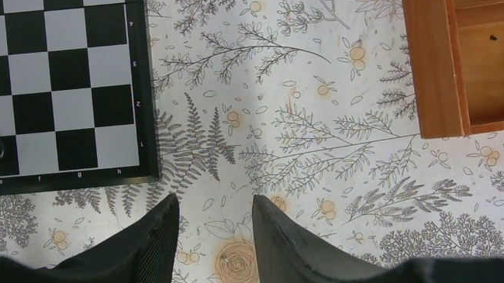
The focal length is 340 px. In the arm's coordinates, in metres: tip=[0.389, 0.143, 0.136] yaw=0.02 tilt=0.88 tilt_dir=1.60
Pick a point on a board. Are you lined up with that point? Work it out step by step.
Board: pixel (17, 46)
Spot straight below the gripper: (219, 185)
Gap right in the image ≈ -0.159 m
Gap up in the image ≈ 0.112 m
Image right, in the arm's axes = (cos(yaw), sin(yaw)) = (cos(0.02), sin(0.02)) = (1.000, 0.020)
Image up, in the arm's axes = (-sin(yaw), cos(yaw)) = (-0.020, 1.000)
Move = gap right × image right + gap up × image up = -0.159 × (1.000, 0.020) + 0.112 × (-0.020, 1.000) = (-0.161, 0.109) m
Goal = tip + move = (0.389, 0.143) + (-0.161, 0.109) = (0.228, 0.252) m
Length of the move = √((-0.161)² + 0.109²) = 0.194 m
Lined up (within 0.02 m)? 0.194 ≥ 0.02, so no
